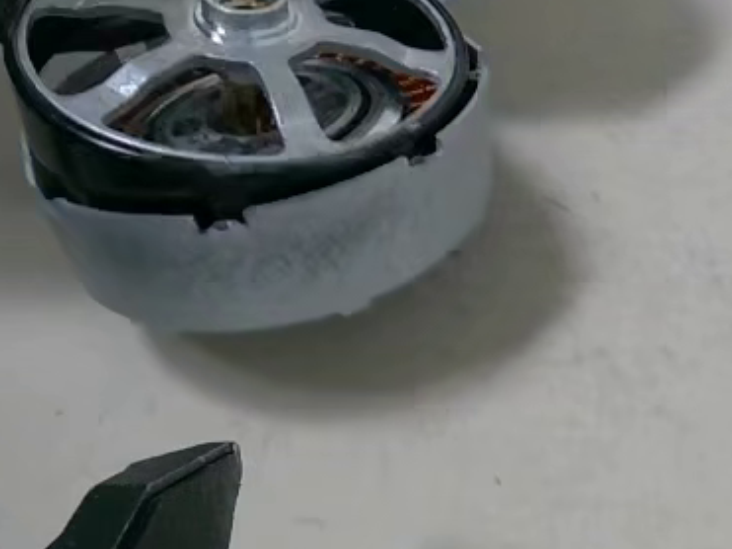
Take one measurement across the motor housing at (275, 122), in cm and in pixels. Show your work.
Physical size ≈ 8.0 cm
Edge pixels: (24, 159), (483, 93)
Size in pixels = √((483 − 24)² + (159 − 93)²) = 464 px
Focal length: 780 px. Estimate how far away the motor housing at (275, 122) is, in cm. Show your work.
Distance = focal length × physical size ÷ size in pixels = 780 × 8.0 ÷ 464 = 13.4 cm
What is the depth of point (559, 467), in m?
0.145
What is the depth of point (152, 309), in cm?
13.8
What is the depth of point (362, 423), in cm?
15.0
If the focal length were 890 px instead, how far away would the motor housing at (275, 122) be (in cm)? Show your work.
Distance = focal length × physical size ÷ size in pixels = 890 × 8.0 ÷ 464 = 15.3 cm
